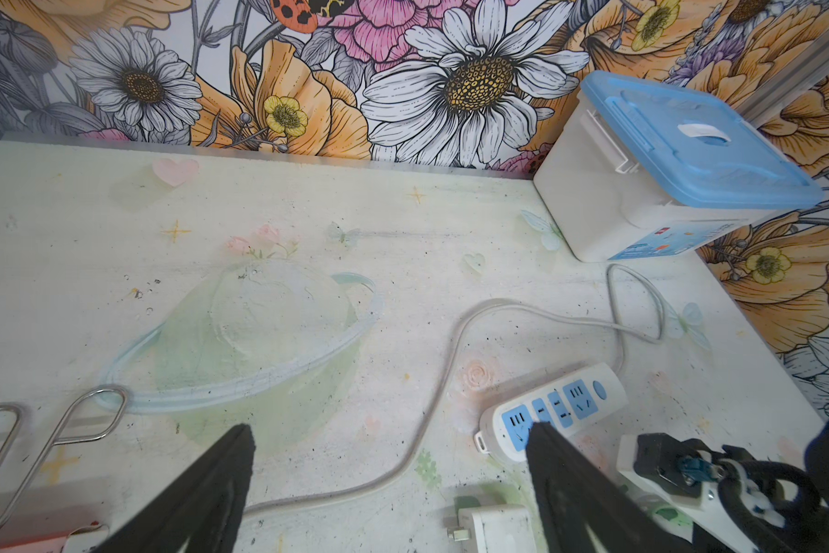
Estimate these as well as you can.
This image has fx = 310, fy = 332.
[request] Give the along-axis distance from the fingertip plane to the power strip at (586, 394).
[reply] 199 mm forward.
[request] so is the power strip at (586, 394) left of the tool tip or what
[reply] no
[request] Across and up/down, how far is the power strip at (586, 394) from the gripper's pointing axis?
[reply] 225 mm right and 201 mm down.
